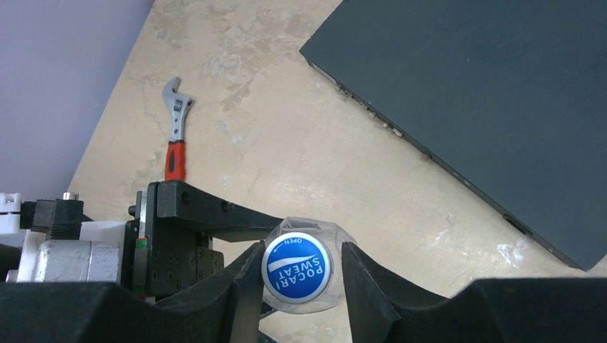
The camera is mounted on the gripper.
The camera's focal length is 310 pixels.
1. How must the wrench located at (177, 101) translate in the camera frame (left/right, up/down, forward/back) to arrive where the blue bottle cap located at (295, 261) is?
right: 23 cm, down: 17 cm, back: 44 cm
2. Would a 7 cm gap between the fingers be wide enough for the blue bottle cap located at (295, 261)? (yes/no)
yes
